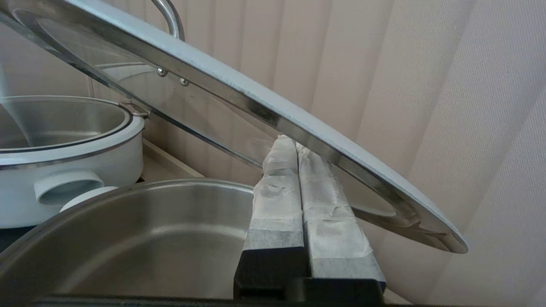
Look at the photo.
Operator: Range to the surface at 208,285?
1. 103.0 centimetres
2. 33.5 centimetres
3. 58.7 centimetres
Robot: 2
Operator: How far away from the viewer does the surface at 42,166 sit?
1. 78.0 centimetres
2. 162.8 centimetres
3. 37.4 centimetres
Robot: 3
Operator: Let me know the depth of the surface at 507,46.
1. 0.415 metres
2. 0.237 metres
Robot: 2
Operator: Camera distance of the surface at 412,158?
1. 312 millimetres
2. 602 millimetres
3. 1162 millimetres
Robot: 1
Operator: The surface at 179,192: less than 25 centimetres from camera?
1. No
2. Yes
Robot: 1
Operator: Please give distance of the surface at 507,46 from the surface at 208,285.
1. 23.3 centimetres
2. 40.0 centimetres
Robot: 2
